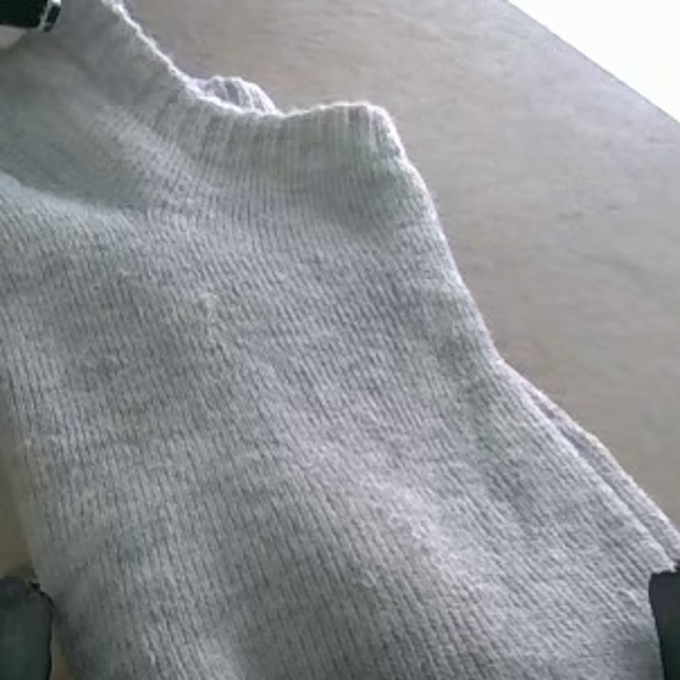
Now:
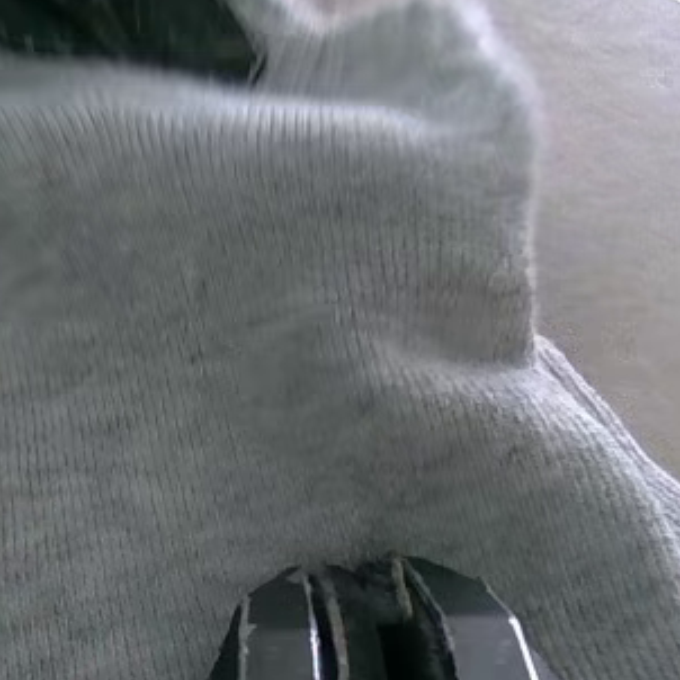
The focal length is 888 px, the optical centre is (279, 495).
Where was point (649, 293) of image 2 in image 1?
[484, 212]
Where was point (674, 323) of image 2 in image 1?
[502, 233]
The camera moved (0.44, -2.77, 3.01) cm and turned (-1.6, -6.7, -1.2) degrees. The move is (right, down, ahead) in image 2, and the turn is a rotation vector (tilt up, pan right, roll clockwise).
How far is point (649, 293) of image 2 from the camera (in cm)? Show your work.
In image 1: (484, 212)
Lens distortion: small
With the camera's turn undone = (484, 212) rotated by (1.6, 6.7, 1.2) degrees = (606, 179)
Parallax in y = 179 - 293 = -114 px
Pixels from centre = 179 - 495 = -316 px
Depth = (focal length · move down - pixels from centre · move ahead) / parallax = (888 · (-2.77) - (-316) · 3.01) / (-114) = (-2459.76 - (-951.16)) / (-114) = -1508.6 / (-114) = 13.2 cm
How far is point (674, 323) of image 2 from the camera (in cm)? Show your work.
In image 1: (502, 233)
Lens distortion: small
With the camera's turn undone = (502, 233) rotated by (1.6, 6.7, 1.2) degrees = (625, 201)
Parallax in y = 201 - 323 = -122 px
Pixels from centre = 201 - 495 = -294 px
Depth = (focal length · move down - pixels from centre · move ahead) / parallax = (888 · (-2.77) - (-294) · 3.01) / (-122) = (-2459.76 - (-884.94)) / (-122) = -1574.82 / (-122) = 12.9 cm
